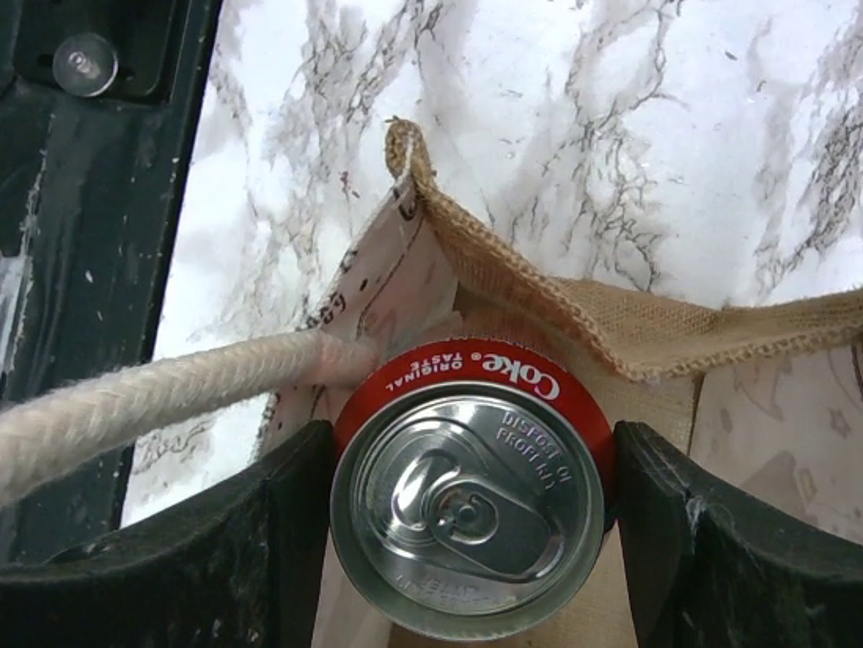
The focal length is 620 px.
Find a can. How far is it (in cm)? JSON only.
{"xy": [473, 488], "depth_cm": 11.8}
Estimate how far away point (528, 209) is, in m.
0.285
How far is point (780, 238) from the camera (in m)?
0.283
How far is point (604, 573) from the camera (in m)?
0.276
